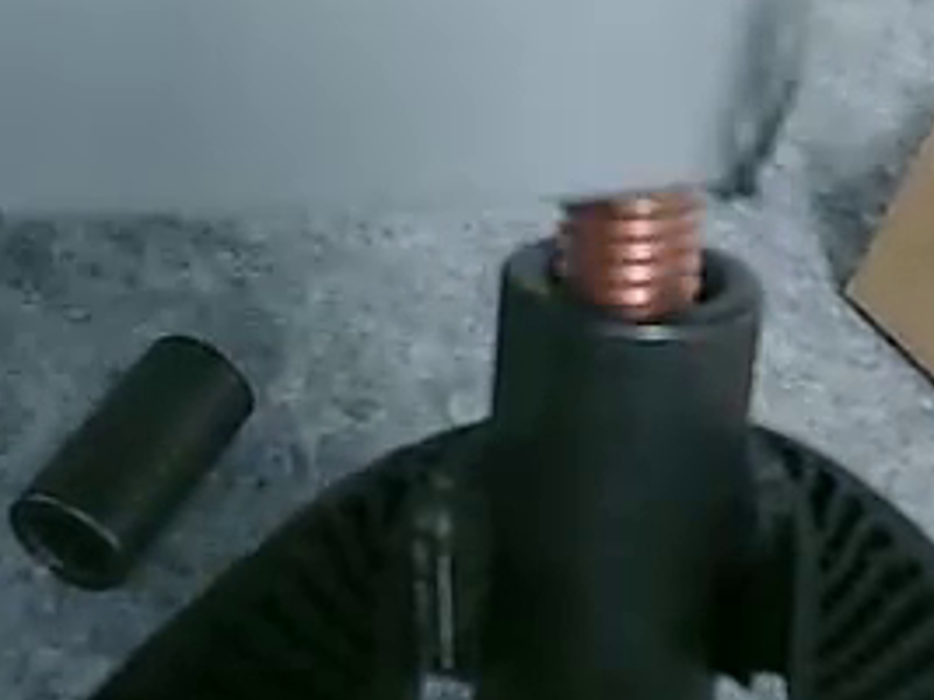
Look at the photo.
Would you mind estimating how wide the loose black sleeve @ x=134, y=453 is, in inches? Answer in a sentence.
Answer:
Edge to edge, the loose black sleeve @ x=134, y=453 spans 0.7 in.
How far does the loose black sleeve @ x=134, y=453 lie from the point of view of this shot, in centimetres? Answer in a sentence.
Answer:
From where the picture was taken, the loose black sleeve @ x=134, y=453 is about 21.8 cm away.
